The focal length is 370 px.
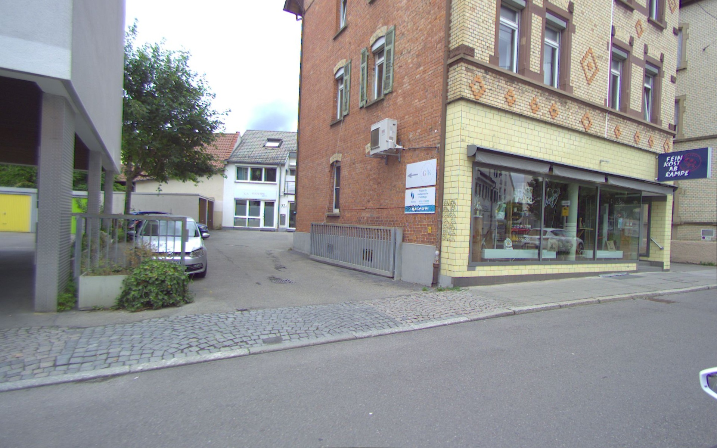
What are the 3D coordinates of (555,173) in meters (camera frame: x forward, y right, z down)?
(9.83, 5.18, -1.38)

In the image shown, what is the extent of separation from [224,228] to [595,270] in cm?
2417

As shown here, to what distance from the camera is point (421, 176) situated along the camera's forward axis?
9.09 meters

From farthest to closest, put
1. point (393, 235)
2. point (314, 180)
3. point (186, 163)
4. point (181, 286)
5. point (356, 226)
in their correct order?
1. point (186, 163)
2. point (314, 180)
3. point (356, 226)
4. point (393, 235)
5. point (181, 286)

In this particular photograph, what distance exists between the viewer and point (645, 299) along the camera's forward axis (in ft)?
24.8

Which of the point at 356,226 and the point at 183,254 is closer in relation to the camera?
the point at 183,254

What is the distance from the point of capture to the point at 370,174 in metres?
11.3

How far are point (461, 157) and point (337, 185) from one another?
6126 mm

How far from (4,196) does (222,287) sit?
22981mm

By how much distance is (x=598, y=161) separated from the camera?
1092 cm

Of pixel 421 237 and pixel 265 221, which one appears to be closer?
pixel 421 237

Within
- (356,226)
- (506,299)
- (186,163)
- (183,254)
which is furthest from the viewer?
(186,163)

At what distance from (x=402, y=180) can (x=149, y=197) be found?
1975cm

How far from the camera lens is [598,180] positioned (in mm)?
10812

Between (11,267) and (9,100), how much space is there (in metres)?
4.37

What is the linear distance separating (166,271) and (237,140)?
28.7 metres

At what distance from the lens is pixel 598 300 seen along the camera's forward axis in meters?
7.52

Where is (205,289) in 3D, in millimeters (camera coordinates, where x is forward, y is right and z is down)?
(7377, -3113, 1203)

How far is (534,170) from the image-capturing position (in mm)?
9478

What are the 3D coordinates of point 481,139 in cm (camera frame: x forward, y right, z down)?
(848, 278, -194)

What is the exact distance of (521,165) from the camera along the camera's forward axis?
881cm

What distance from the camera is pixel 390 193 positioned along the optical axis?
1024 centimetres

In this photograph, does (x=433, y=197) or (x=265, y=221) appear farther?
(x=265, y=221)
